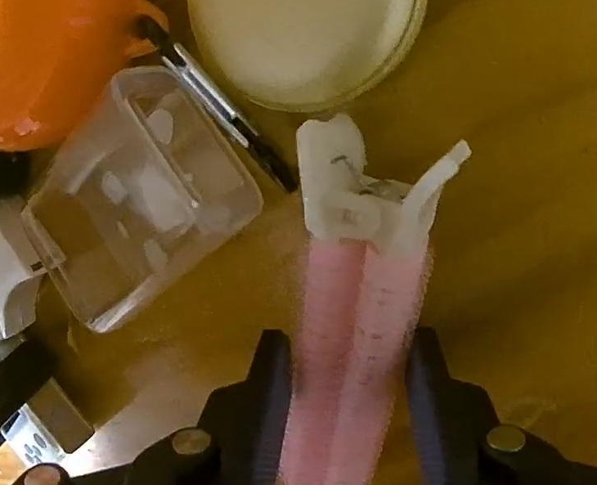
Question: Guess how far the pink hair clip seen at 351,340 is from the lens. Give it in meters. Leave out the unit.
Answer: 0.118

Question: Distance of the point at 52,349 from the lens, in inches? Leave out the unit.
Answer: 8.3

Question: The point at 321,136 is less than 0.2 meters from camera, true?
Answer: yep

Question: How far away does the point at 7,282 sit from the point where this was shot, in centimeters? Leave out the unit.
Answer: 18.5

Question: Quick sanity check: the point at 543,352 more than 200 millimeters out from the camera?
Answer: nope

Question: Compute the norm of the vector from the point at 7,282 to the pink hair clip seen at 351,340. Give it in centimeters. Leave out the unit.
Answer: 15.0

